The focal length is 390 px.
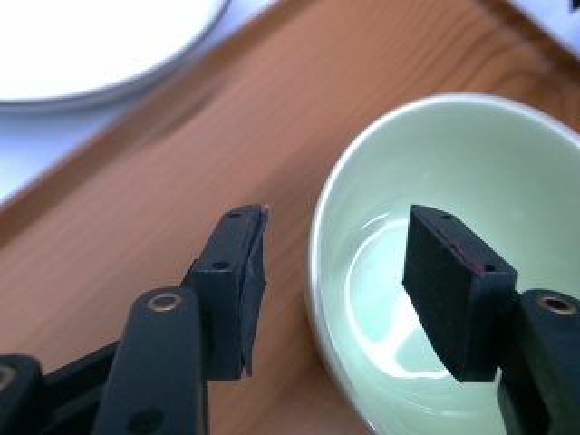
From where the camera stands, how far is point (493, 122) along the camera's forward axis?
137 mm

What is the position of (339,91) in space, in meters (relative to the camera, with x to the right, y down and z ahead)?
(0.026, -0.064, 0.201)

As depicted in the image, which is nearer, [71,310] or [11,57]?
[71,310]

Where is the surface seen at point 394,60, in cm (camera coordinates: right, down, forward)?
(5.7, -8.6, 21.4)

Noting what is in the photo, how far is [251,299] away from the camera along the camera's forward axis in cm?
8.8

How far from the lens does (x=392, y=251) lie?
17.8 centimetres

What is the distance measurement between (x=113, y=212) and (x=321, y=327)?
104 millimetres

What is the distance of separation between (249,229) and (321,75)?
0.135 metres

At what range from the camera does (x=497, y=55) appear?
0.230m

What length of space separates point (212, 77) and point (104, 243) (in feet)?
0.296

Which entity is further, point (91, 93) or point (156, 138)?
point (156, 138)

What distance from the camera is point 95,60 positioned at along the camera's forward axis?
0.574 ft

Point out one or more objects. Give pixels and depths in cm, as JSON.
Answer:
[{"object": "green bowl", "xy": [502, 209], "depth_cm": 16.3}]

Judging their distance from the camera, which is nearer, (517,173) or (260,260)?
(260,260)

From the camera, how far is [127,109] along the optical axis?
0.163m

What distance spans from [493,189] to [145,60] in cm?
15.9

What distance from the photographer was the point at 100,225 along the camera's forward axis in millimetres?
157

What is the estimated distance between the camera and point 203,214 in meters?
0.167
